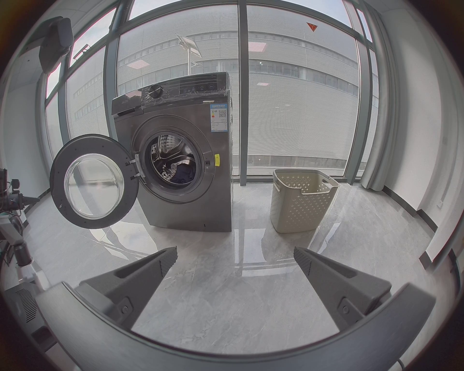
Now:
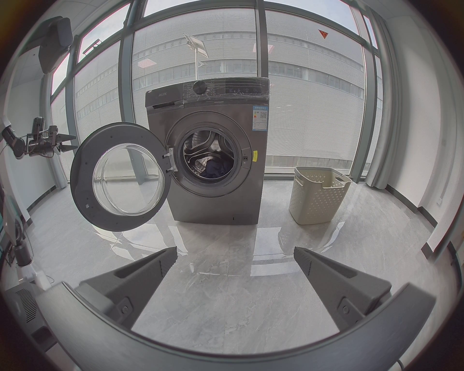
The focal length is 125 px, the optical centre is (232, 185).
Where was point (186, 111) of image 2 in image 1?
[145, 117]
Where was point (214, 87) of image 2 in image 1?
[169, 89]
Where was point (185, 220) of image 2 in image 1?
[160, 225]
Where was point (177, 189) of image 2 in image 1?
[146, 195]
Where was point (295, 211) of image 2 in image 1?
[274, 218]
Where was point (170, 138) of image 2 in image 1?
[135, 144]
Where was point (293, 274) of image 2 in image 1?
[262, 290]
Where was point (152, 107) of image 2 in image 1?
[117, 115]
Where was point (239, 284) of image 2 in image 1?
[202, 295]
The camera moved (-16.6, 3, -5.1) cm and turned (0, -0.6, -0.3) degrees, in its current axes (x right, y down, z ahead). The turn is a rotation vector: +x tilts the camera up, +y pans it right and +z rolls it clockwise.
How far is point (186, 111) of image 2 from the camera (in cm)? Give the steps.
In image 1: (145, 117)
Lens distortion: too large to triangulate
Depth ≈ 49.4 cm
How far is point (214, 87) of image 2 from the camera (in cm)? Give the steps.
In image 1: (169, 89)
Lens distortion: too large to triangulate
Depth ≈ 43.9 cm
